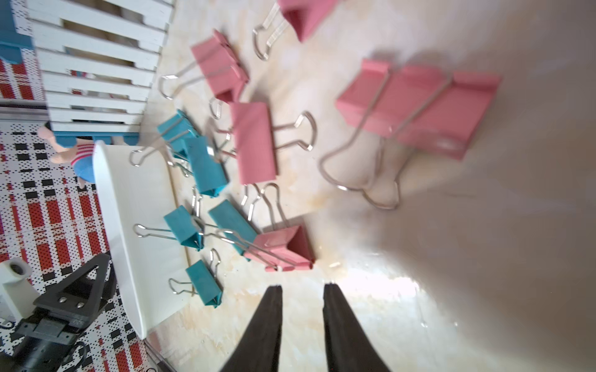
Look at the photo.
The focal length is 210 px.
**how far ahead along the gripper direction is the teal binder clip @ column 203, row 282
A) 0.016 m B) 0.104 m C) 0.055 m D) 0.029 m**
B

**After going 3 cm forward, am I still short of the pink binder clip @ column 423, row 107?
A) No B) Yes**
A

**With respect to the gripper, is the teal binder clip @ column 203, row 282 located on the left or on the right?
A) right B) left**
B

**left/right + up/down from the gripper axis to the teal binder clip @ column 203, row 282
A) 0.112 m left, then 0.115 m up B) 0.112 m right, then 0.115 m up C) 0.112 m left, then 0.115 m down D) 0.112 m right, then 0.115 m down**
C

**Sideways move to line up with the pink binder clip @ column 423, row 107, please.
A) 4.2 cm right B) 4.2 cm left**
A

